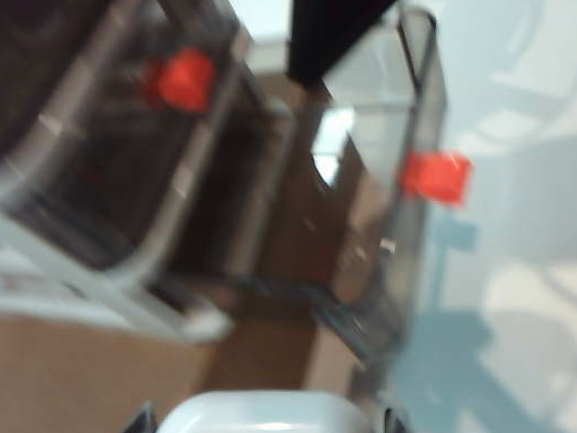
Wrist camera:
**I want to know how far the drawer at (99, 171) is from the camera. A rough figure will do.**
Approx. 172 mm

**closest to cam between the point at (537, 339) and the point at (165, 150)?**
The point at (165, 150)

**Judging by depth only, is the point at (467, 394) nearer to the viewer than the point at (475, 258)? Write 1 for yes and 0 for no.**
1

**What depth does the camera see the point at (105, 181) at? A rough figure will do.**
Approx. 174 mm

**How much distance separates the camera from the point at (549, 243)? A rough figure will do.**
Approx. 270 mm

**How far into the scene is the point at (522, 386), counting from the camera? A rough figure will do.**
Approx. 237 mm

